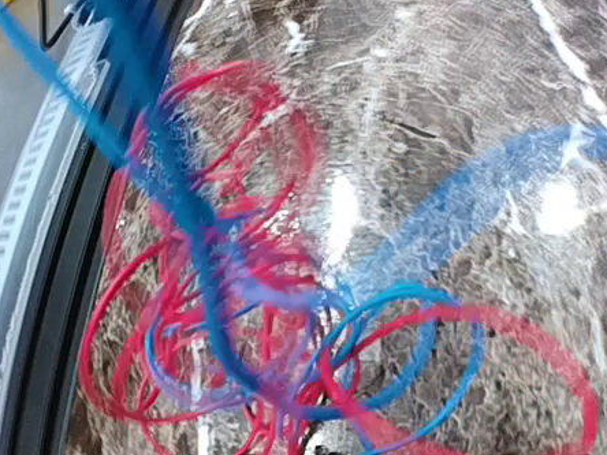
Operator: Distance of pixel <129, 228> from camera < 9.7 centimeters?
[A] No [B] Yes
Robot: [A] No
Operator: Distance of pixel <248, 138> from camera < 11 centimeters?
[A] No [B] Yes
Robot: [A] No
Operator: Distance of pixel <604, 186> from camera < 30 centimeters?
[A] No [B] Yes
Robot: [B] Yes
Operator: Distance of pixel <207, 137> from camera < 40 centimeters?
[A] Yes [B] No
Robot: [A] Yes
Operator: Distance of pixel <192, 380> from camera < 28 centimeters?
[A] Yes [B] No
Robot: [A] Yes
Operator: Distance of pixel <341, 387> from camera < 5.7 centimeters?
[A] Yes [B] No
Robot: [B] No
